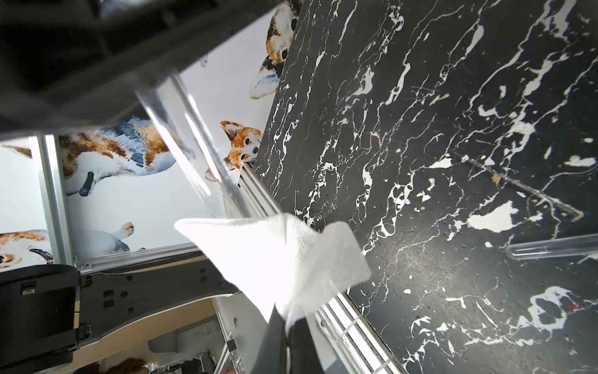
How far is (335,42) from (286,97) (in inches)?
5.78

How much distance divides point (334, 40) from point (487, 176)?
306 millimetres

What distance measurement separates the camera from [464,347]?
240mm

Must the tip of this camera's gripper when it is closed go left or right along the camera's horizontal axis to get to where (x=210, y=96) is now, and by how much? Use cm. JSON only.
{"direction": "left", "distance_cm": 18.3}

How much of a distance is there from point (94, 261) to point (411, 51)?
78.6 centimetres

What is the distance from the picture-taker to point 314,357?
0.064 metres

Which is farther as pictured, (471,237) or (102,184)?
(102,184)

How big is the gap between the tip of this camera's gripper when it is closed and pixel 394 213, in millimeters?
252

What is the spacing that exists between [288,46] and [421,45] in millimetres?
340

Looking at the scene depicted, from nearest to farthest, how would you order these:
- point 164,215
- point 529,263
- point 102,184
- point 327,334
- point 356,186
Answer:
1. point 529,263
2. point 356,186
3. point 327,334
4. point 102,184
5. point 164,215

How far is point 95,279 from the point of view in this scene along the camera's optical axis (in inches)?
9.39

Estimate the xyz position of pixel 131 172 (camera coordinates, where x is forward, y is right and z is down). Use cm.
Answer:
(47.7, -36.1, -3.6)

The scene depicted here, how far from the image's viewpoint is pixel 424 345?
0.270 m

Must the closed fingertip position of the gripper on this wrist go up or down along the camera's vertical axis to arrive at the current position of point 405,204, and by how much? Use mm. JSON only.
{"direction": "up", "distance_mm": 31}

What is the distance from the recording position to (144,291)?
0.260 meters

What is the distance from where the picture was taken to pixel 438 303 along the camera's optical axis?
10.19 inches

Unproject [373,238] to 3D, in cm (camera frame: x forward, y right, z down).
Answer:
(32.2, 12.8, 7.1)

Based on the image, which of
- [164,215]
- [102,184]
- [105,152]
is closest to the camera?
[105,152]

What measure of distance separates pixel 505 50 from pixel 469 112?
0.058m

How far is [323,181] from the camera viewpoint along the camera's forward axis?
39.8 centimetres

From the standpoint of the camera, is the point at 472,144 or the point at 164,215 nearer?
the point at 472,144

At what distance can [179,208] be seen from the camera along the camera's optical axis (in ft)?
1.953

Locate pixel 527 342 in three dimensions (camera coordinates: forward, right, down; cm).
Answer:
(20.3, 23.1, 13.8)

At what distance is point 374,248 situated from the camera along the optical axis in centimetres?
32.0

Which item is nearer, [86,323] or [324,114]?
[86,323]

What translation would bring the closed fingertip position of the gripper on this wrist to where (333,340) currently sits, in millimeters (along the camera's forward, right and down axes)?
(283, 77, 204)

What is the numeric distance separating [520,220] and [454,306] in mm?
114
